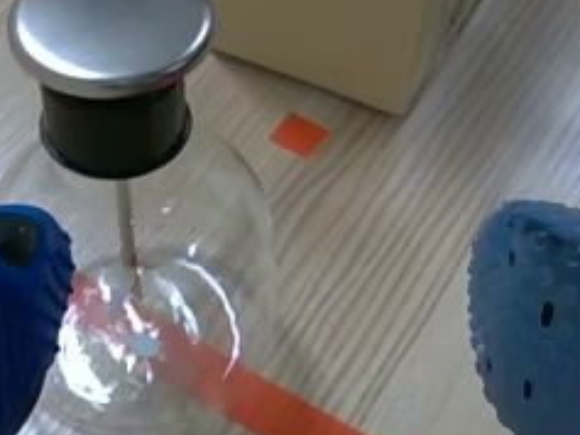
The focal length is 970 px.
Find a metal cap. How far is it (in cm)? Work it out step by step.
Position in the image: (113, 23)
Endpoints: (11, 26), (211, 26)
Size in the image = 211 - 11 = 200 px
Physical size ≈ 4.7 cm
Depth = focal length × physical size / size in the image = 970 × 4.7 / 200 = 22.8 cm
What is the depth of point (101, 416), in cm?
32.7
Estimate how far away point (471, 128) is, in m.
0.409
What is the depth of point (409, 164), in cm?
39.8
